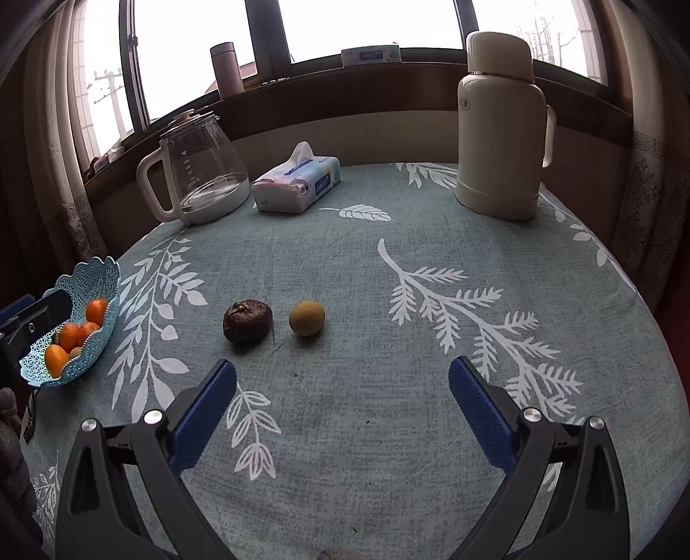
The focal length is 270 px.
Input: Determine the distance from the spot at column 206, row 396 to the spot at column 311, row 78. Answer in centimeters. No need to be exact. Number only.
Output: 60
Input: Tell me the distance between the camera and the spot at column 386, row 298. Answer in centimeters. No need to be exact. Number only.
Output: 21
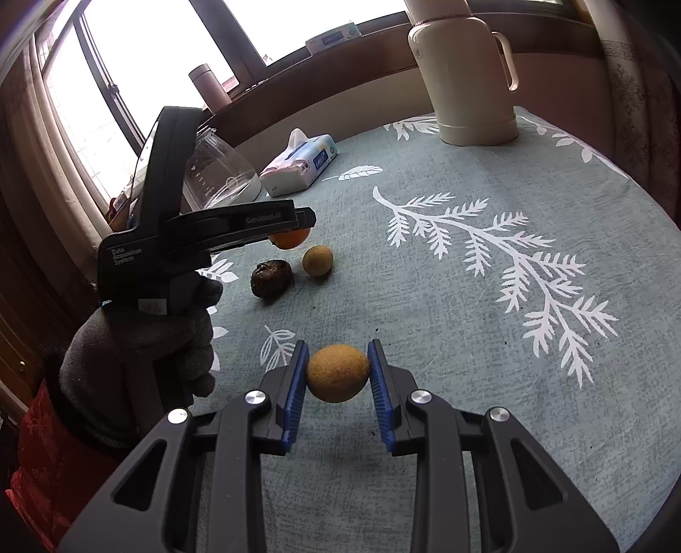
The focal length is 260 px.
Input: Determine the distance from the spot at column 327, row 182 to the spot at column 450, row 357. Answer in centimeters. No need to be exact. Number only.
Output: 31
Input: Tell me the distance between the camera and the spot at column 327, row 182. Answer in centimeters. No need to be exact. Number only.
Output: 37
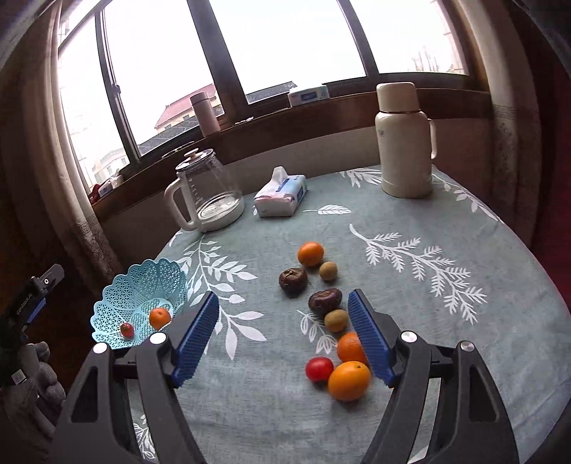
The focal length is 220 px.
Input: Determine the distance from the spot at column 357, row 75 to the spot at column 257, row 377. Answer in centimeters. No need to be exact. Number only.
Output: 94
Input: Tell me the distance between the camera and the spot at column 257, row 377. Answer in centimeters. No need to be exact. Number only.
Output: 21
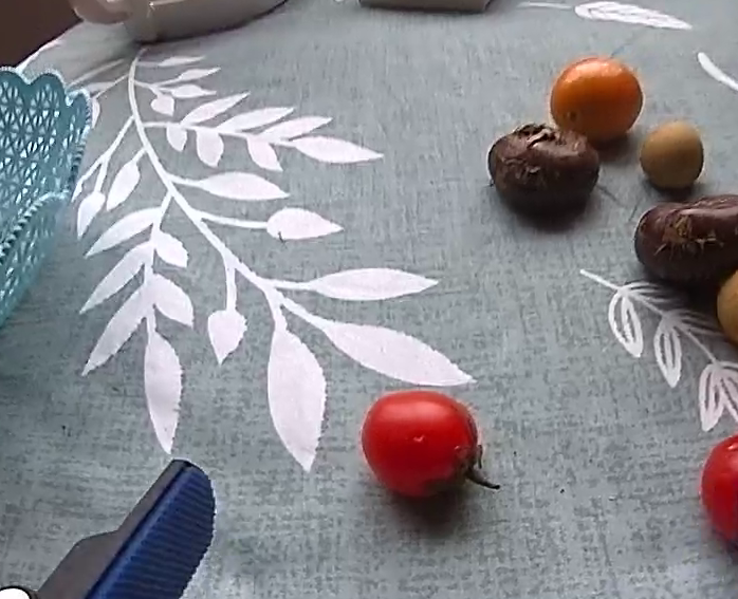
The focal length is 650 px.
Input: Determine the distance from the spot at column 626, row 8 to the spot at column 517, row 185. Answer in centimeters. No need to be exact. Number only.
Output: 23
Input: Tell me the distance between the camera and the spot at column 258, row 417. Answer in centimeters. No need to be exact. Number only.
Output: 18
